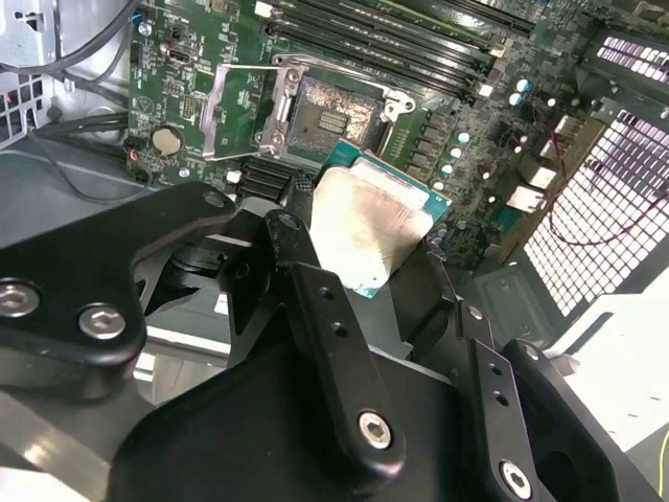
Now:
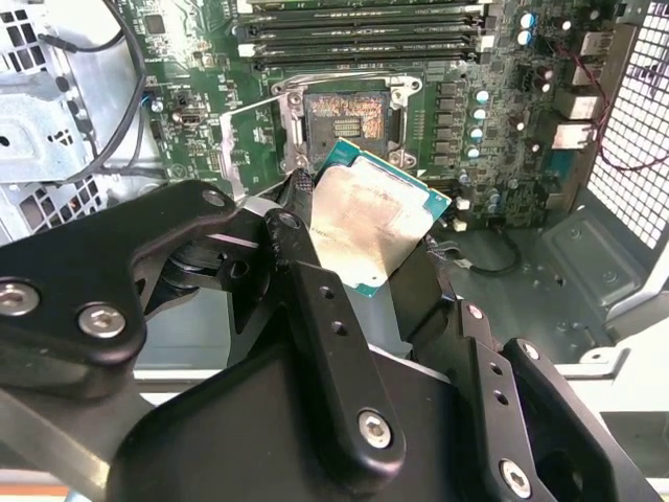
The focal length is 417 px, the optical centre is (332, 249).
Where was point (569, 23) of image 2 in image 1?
[553, 101]
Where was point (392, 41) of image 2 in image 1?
[402, 57]
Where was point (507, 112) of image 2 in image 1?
[478, 159]
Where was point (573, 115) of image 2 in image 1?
[532, 181]
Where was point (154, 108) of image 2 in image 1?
[141, 29]
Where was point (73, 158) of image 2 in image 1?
[38, 48]
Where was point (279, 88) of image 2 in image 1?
[280, 59]
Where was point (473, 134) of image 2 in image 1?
[443, 168]
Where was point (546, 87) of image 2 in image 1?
[518, 149]
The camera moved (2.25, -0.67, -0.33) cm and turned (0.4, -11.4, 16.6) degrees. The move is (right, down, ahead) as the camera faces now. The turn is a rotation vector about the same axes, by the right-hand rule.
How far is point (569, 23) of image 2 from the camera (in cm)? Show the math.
Same point in image 1: (553, 101)
Lens distortion: small
With the camera's turn undone = (553, 101) rotated by (-0.4, 11.4, -16.6) degrees = (610, 9)
Shift in x = 610 - 569 = 41 px
Pixels from centre = 610 - 332 = 278 px
Depth = (focal length × move right - pixels from centre × move ahead) / shift = (417 × 2.25 - 278 × (-0.33)) / 41 = (938.25 - (-91.74)) / 41 = 1029.99 / 41 = 25.1 cm
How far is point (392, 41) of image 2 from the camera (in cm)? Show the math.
Same point in image 1: (402, 57)
Lens distortion: small
With the camera's turn undone = (402, 57) rotated by (-0.4, 11.4, -16.6) degrees = (429, 28)
Shift in x = 429 - 392 = 37 px
Pixels from centre = 429 - 332 = 97 px
Depth = (focal length × move right - pixels from centre × move ahead) / shift = (417 × 2.25 - 97 × (-0.33)) / 37 = (938.25 - (-32.01)) / 37 = 970.26 / 37 = 26.2 cm
